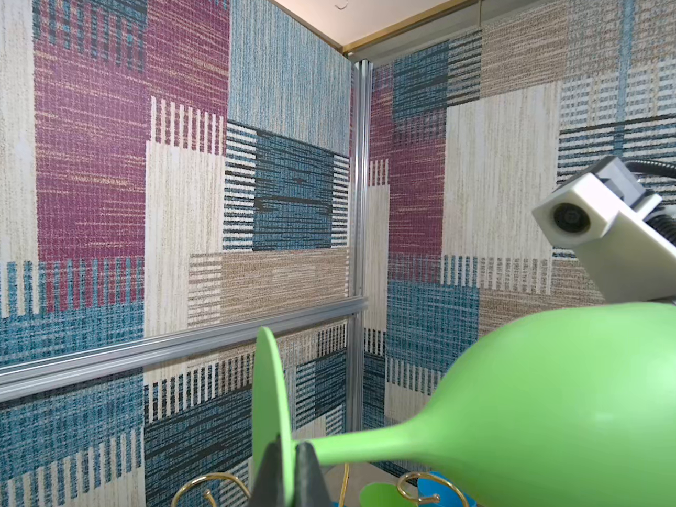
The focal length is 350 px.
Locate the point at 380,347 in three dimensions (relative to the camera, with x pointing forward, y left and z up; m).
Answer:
(0.934, -0.103, -0.230)

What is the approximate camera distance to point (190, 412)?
57.9 cm

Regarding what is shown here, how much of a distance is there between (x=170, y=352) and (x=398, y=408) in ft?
2.04

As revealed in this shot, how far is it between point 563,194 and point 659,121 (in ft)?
1.83

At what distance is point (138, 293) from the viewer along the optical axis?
19.25 inches

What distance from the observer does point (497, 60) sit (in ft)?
2.46

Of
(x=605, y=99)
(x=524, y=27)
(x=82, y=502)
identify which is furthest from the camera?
(x=524, y=27)

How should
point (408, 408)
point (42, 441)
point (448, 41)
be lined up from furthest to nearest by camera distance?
point (408, 408) > point (448, 41) > point (42, 441)

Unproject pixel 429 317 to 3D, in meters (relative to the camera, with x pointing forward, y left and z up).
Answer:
(0.854, -0.205, -0.140)

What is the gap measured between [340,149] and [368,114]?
124mm

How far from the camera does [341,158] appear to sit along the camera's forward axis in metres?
0.88

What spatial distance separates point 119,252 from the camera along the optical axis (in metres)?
0.46

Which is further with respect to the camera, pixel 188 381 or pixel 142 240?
pixel 188 381

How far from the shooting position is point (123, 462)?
487 mm

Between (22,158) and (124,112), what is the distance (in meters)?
0.14

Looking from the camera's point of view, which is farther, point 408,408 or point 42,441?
point 408,408

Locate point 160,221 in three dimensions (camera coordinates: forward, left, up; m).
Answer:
(0.508, 0.273, 0.045)

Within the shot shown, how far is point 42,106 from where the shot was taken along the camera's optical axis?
0.38 metres

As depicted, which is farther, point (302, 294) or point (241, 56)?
point (302, 294)

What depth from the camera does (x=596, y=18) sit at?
662 millimetres

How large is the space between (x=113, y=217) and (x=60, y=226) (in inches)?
2.56

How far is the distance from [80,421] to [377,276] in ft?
2.25

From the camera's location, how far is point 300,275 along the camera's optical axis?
2.579 feet
